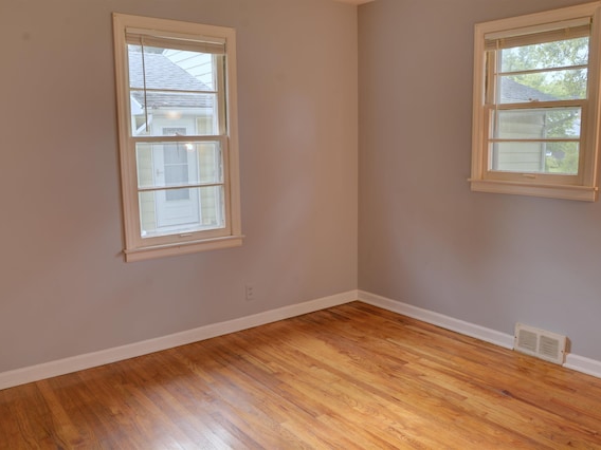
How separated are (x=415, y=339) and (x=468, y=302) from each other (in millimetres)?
495

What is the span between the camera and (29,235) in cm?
331

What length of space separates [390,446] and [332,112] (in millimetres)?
2869

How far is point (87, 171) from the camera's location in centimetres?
347

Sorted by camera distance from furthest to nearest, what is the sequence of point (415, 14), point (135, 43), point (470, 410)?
1. point (415, 14)
2. point (135, 43)
3. point (470, 410)

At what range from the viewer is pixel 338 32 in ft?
15.0

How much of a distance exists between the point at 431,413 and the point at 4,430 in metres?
2.24

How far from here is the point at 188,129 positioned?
3.87m

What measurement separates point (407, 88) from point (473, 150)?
80cm

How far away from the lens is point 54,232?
3.39 meters

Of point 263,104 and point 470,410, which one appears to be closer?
point 470,410

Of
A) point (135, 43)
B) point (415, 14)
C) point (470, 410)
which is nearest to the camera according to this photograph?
point (470, 410)

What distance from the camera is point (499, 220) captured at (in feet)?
12.4

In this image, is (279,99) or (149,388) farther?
(279,99)

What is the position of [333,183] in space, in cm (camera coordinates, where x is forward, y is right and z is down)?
(473, 29, -36)

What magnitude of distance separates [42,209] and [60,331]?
777 millimetres

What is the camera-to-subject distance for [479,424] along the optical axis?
9.22 feet

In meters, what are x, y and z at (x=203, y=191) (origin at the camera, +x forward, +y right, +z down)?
(4.00, -0.71, -0.24)

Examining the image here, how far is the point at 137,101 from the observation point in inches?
143

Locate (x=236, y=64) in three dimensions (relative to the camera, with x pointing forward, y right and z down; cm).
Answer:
(400, -47, -118)

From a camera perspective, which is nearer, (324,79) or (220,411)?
(220,411)

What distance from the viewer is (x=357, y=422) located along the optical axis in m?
2.87

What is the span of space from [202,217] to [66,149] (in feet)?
3.45
